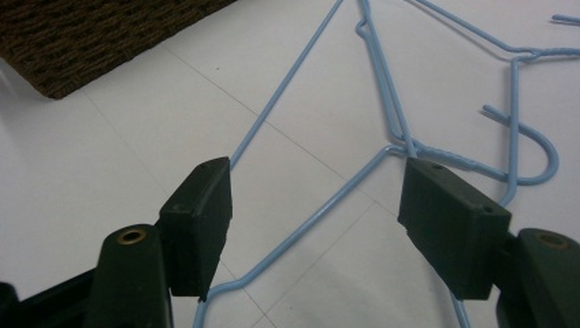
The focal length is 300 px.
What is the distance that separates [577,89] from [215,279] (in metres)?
0.285

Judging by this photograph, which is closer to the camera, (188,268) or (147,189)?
(188,268)

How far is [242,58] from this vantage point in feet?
0.951

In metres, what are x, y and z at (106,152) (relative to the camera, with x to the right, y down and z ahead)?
(-0.148, -0.009, 0.238)

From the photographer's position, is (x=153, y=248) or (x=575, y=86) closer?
(x=153, y=248)

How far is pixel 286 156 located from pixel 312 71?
9.6 cm

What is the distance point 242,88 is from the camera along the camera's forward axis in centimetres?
26.4

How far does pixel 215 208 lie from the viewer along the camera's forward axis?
82 mm

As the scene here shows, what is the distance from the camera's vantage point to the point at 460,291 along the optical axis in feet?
0.239

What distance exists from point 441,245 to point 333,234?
0.100m

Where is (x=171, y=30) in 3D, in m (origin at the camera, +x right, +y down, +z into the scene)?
(-0.129, -0.146, 0.324)

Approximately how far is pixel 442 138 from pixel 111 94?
0.290m

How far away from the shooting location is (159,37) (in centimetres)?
31.9

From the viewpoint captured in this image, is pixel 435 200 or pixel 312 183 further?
pixel 312 183

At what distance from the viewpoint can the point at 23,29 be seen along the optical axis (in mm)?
243

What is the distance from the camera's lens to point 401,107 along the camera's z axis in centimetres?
22.4

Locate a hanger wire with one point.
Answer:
(289, 77)

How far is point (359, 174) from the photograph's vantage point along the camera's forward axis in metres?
0.196
